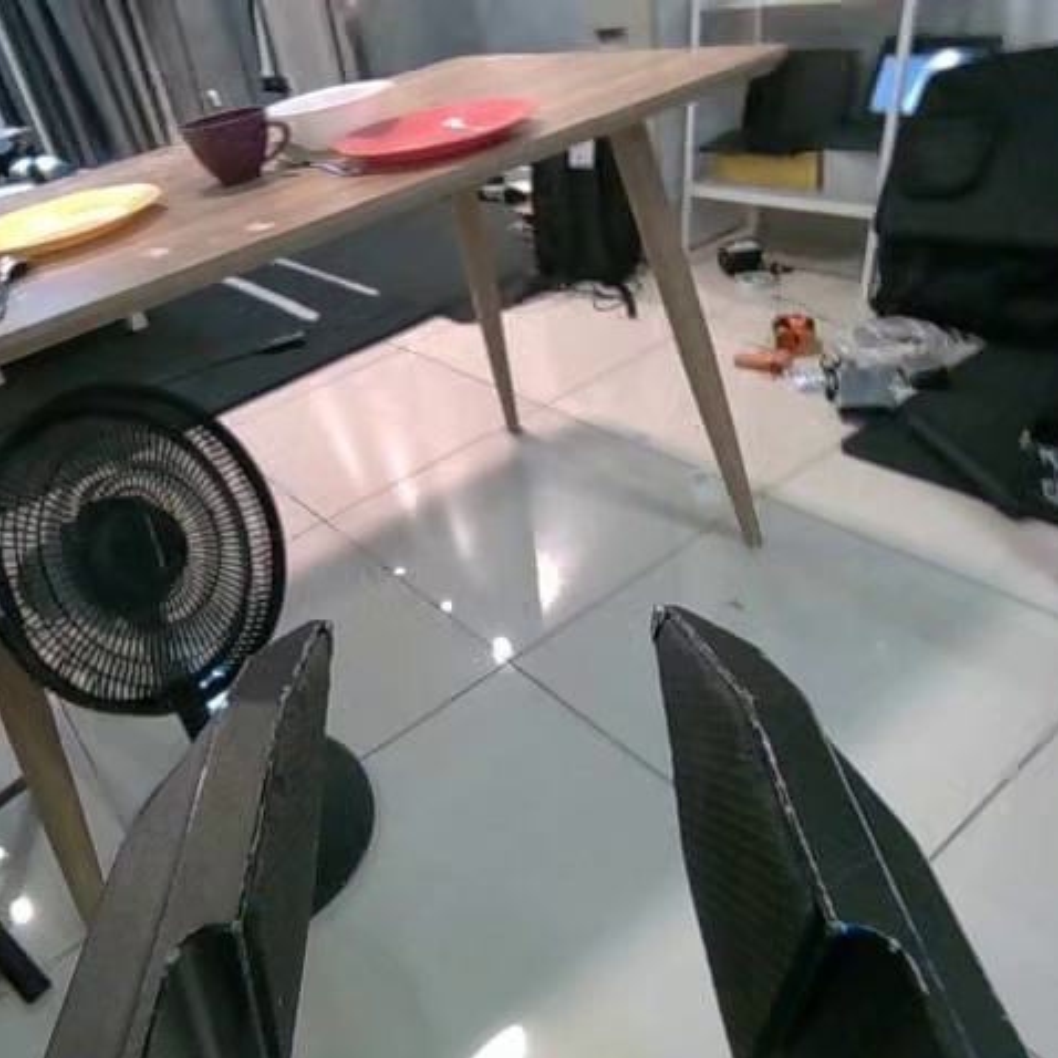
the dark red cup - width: 79 mm
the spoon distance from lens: 790 mm
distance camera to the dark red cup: 898 mm
